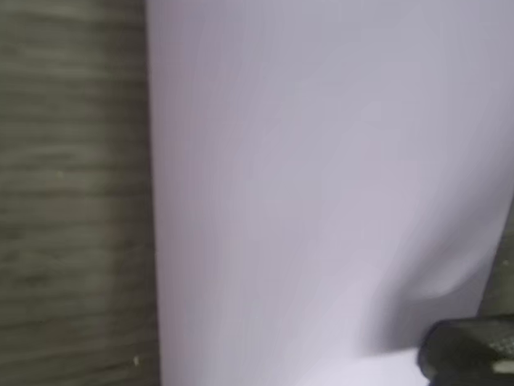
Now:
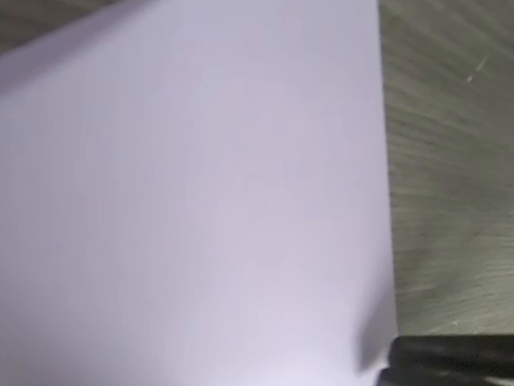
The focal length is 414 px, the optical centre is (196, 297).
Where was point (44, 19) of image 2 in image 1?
out of view
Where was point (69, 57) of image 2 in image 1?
out of view
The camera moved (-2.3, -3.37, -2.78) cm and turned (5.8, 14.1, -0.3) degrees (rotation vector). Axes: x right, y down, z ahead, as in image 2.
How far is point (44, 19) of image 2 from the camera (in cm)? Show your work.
Same point in image 1: out of view, so can't triangulate
Estimated depth ≈ 5.2 cm
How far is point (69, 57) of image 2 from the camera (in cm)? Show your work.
Same point in image 1: out of view, so can't triangulate
Estimated depth ≈ 5.4 cm
